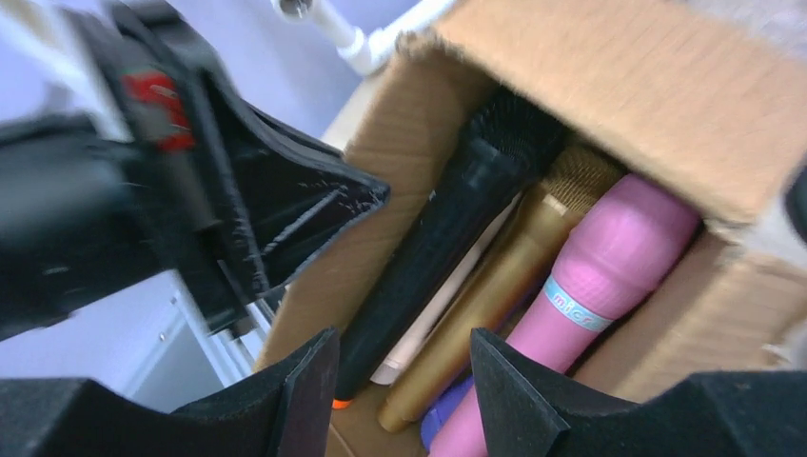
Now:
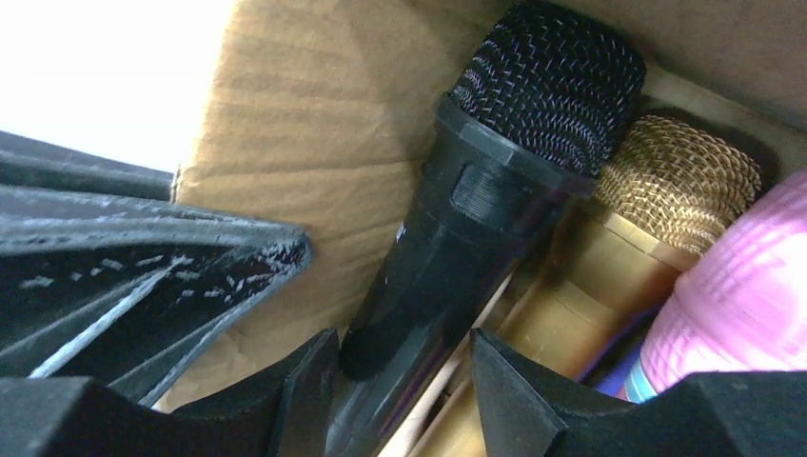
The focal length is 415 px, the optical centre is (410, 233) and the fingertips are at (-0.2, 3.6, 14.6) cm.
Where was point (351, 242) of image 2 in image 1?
[403, 199]
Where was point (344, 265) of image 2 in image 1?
[397, 213]
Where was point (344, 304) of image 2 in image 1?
[391, 239]
